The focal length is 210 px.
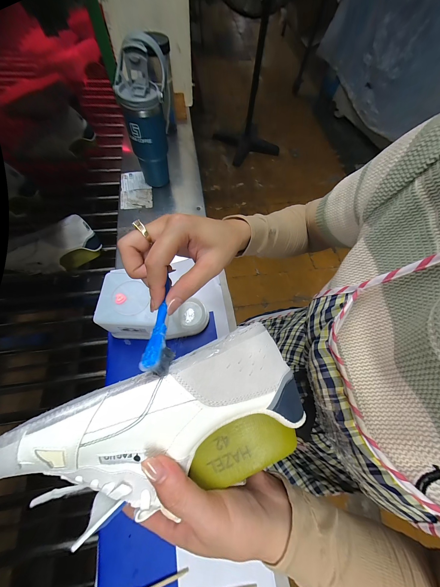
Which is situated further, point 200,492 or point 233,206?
point 233,206

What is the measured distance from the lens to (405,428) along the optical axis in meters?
0.159

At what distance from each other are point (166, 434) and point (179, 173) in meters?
0.736

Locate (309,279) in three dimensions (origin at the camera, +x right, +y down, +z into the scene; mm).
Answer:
(609, -93, 1447)

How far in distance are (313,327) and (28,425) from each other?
0.869ft

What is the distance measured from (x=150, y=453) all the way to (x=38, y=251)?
0.526 metres

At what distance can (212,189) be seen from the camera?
1.721 metres

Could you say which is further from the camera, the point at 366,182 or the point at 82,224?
the point at 82,224

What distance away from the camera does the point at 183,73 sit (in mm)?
716

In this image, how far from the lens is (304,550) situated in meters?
0.164

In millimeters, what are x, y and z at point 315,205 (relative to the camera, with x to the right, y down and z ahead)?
(155, -144, 348)

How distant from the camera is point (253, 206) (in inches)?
64.46

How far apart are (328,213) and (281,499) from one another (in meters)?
0.313

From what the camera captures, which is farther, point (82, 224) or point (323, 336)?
point (82, 224)

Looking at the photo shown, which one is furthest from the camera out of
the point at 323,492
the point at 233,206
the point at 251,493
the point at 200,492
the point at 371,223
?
the point at 233,206

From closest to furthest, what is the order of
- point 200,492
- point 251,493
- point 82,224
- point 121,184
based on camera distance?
point 200,492 < point 251,493 < point 82,224 < point 121,184

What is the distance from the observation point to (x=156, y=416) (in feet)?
0.495

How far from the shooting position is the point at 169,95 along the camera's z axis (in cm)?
67.0

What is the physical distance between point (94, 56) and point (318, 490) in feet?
5.440

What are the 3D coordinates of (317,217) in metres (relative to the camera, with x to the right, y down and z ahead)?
(0.140, -0.109, 0.306)

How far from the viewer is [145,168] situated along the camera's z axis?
0.589m

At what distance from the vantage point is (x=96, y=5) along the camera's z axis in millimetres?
580

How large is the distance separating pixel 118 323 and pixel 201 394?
0.254 m
